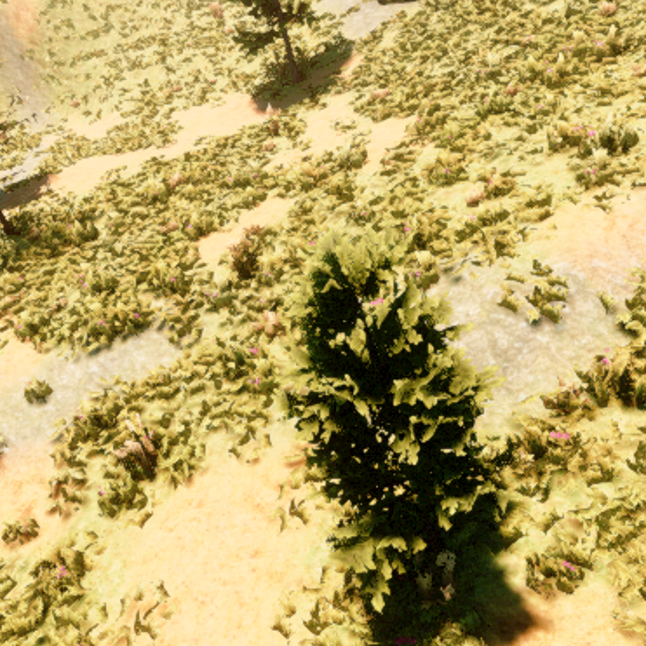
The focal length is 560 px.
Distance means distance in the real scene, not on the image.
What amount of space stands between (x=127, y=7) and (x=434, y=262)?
74.2 feet

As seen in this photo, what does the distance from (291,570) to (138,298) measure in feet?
20.6

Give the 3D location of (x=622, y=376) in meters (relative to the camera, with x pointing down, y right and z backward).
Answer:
(0.61, 3.29, -6.26)

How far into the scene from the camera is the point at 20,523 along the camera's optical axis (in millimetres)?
7658

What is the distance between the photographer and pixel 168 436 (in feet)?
26.9

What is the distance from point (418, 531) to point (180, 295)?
644 centimetres

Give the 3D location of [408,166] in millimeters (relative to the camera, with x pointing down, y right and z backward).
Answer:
(-2925, 1577, -10600)

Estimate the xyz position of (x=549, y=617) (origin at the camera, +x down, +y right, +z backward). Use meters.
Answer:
(2.57, 1.96, -4.85)

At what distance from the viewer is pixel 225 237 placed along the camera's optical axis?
446 inches

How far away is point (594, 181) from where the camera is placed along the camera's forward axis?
7943 millimetres

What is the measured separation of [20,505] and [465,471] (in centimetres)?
688

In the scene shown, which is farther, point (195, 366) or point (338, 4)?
point (338, 4)

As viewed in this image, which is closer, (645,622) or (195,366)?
(645,622)

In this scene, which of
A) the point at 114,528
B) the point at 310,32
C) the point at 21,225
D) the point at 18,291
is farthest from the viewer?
the point at 310,32

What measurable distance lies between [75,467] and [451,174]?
769 cm

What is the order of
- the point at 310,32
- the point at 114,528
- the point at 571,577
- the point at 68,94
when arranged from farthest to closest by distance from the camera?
the point at 68,94 > the point at 310,32 > the point at 114,528 > the point at 571,577

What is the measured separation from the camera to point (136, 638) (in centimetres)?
595

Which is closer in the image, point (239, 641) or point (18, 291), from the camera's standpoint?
point (239, 641)

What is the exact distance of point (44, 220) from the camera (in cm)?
1362

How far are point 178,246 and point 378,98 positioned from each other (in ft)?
22.0

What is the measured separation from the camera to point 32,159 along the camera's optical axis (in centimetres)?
1986

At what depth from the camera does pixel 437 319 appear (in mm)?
4191

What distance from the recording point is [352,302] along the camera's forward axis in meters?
4.04
